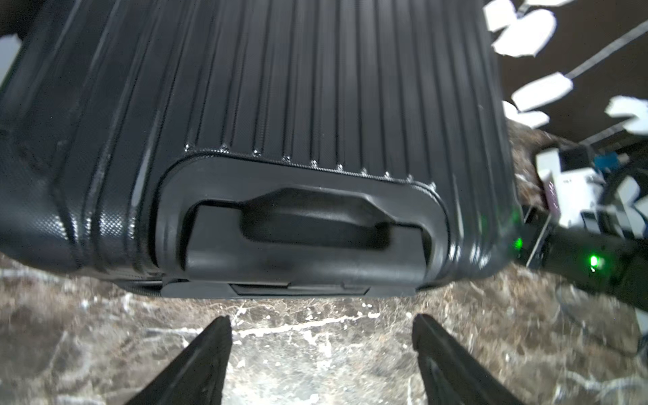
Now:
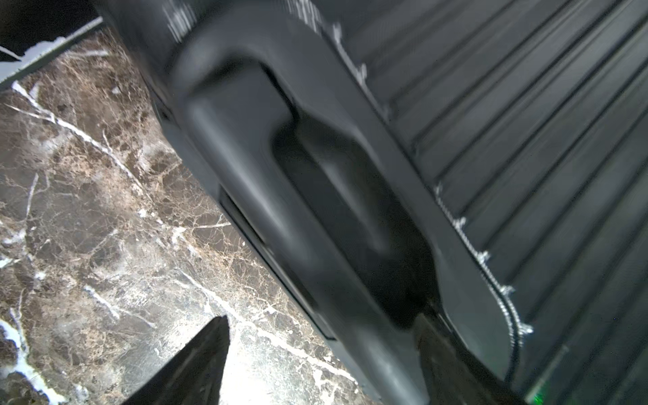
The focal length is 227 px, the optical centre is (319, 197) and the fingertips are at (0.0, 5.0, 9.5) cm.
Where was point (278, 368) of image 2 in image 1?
[273, 351]
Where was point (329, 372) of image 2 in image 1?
[316, 327]
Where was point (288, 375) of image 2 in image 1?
[283, 352]
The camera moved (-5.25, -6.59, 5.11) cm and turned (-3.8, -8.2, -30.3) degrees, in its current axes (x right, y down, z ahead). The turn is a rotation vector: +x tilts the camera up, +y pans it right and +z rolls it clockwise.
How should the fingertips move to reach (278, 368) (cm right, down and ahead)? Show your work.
Same point in image 1: (273, 351)
Lens distortion: small
With the camera's turn undone = (273, 351) rotated by (3.8, 8.2, 30.3) degrees = (244, 293)
Parallax in y = 293 - 368 = -75 px
Pixels from centre = 293 - 197 = 96 px
Depth = (focal length · move down - pixels from centre · move ahead) / parallax = (227 · (-6.59) - 96 · 5.11) / (-75) = (-1495.93 - 490.56) / (-75) = -1986.49 / (-75) = 26.5 cm
Right of the camera ≈ -4.7 cm
Down from the camera ≈ 18.7 cm
Offset = (right, down, depth) - fingertips = (-4.7, 18.7, 26.5) - (0.0, 5.0, 9.5) = (-4.7, 13.7, 17.0) cm
Between the fingers? no
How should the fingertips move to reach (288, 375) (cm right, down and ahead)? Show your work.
Same point in image 1: (283, 352)
Lens distortion: small
With the camera's turn undone = (283, 352) rotated by (3.8, 8.2, 30.3) degrees = (251, 299)
Parallax in y = 299 - 375 = -76 px
Pixels from centre = 299 - 197 = 102 px
Depth = (focal length · move down - pixels from centre · move ahead) / parallax = (227 · (-6.59) - 102 · 5.11) / (-76) = (-1495.93 - 521.22) / (-76) = -2017.15 / (-76) = 26.5 cm
Right of the camera ≈ -3.7 cm
Down from the camera ≈ 19.5 cm
Offset = (right, down, depth) - fingertips = (-3.7, 19.5, 26.5) - (0.0, 5.0, 9.5) = (-3.7, 14.5, 17.0) cm
Between the fingers? no
